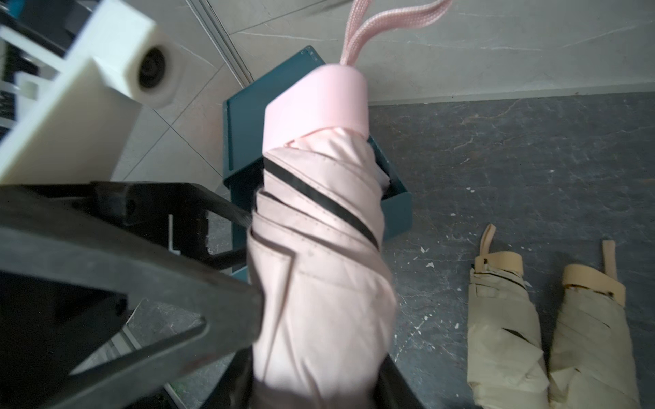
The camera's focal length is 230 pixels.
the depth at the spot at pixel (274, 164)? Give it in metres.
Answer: 0.080 m
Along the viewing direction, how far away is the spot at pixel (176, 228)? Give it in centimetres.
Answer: 15.7 cm
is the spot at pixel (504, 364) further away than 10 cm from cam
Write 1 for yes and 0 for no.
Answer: 1
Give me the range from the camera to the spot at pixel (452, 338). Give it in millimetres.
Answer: 299 mm
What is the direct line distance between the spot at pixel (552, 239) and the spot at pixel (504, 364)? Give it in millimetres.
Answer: 186 mm
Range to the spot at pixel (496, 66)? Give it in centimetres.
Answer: 44.8 cm
